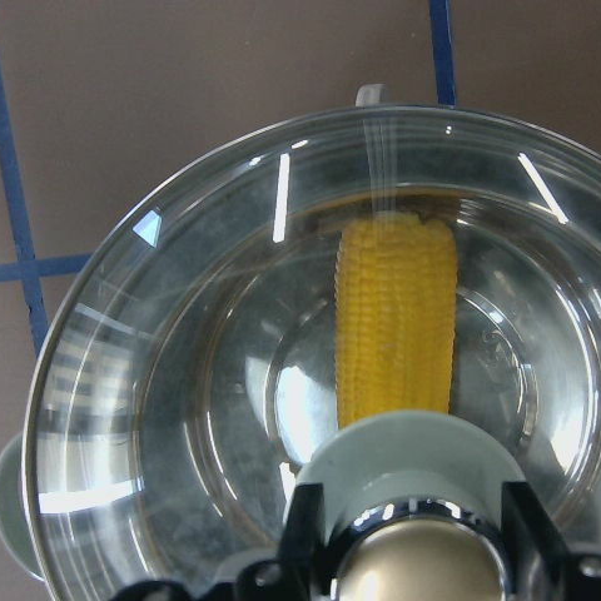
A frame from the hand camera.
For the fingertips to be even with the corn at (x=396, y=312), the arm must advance 3 inches.
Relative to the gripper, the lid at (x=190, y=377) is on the left.
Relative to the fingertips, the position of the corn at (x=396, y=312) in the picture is higher.
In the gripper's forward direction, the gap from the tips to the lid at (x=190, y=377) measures 3 inches.
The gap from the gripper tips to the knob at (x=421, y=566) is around 1 inch.
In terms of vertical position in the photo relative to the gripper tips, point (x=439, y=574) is further down.
